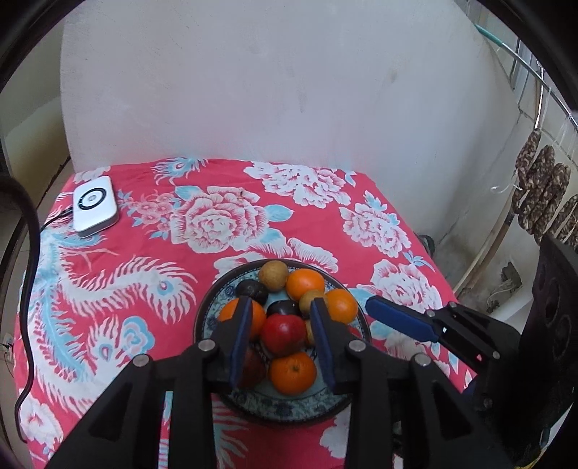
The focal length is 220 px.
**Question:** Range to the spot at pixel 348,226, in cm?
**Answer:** 29.4 cm

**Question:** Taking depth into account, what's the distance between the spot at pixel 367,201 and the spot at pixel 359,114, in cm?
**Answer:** 15.8 cm

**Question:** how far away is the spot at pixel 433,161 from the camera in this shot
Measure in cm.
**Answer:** 45.7 cm

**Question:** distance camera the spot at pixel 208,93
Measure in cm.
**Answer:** 23.4 cm

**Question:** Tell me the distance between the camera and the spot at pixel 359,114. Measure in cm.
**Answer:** 31.8 cm

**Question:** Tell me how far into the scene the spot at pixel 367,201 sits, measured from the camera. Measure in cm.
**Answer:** 35.9 cm

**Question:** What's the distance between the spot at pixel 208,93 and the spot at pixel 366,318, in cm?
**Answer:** 32.6 cm

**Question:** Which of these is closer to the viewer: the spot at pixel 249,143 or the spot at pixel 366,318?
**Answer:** the spot at pixel 366,318

